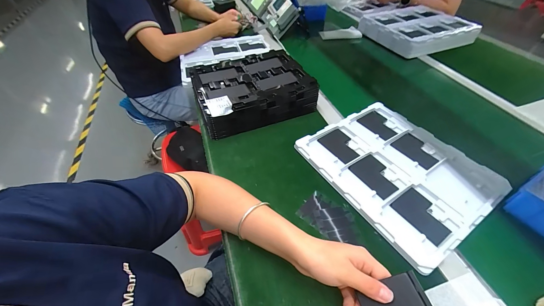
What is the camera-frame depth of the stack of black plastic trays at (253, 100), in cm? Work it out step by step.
Edge pixels: (199, 111), (315, 78)
Real size parallel to the image plane ~ 32.7 cm
Size in the image = sqrt((315 - 199)**2 + (111 - 78)**2) = 121 px
Focal length ~ 230 px
Distance from the camera = focal length * real size / size in the image = 230 * 32.7 / 121 = 62.2 cm
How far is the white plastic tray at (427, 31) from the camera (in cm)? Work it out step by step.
Edge pixels: (358, 28), (481, 27)
Real size parallel to the image plane ~ 49.8 cm
Size in the image = sqrt((481 - 358)**2 + (28 - 27)**2) = 123 px
Distance from the camera = focal length * real size / size in the image = 230 * 49.8 / 123 = 93.1 cm
